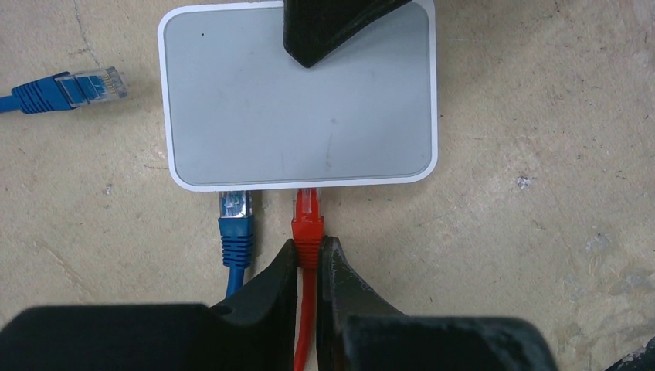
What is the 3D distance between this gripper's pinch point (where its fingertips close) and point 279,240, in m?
0.017

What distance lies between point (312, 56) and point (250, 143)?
0.128 ft

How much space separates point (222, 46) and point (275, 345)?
10.4 centimetres

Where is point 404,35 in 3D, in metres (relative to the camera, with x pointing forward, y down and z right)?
(0.121, -0.056, 0.026)

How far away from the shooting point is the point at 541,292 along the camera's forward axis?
15.3 centimetres

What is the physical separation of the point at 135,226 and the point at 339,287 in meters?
0.111

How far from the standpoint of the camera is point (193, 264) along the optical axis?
0.154 meters

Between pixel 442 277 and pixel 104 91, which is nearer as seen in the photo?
pixel 104 91

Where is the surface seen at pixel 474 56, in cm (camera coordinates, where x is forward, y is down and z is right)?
(14.3, -5.7, 6.2)

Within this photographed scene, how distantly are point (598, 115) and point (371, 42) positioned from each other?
10.8 centimetres

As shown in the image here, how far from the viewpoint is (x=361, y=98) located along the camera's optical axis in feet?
0.404

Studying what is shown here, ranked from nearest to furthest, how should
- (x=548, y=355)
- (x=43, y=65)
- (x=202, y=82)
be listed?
(x=548, y=355) < (x=202, y=82) < (x=43, y=65)

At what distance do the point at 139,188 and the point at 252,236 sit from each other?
57mm

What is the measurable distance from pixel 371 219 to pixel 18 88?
0.499 feet

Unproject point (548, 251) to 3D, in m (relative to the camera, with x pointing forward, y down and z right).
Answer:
(0.151, 0.029, 0.099)

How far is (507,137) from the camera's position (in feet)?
0.480

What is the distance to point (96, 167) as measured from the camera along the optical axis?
0.493ft

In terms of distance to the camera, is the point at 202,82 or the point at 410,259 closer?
the point at 202,82

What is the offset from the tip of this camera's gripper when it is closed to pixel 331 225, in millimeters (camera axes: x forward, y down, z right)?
(3, -8, 8)

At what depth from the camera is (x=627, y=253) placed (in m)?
0.151

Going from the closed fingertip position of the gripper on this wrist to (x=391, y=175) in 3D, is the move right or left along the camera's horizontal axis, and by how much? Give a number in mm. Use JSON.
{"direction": "right", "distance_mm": 31}

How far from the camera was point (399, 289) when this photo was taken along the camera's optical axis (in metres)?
0.154

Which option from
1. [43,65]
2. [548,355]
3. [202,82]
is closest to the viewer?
[548,355]

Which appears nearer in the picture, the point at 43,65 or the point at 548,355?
the point at 548,355

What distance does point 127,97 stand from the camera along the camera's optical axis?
147 mm

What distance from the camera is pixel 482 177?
14.8 cm

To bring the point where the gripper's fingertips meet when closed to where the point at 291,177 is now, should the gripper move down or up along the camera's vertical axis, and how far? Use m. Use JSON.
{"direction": "up", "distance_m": 0.028}
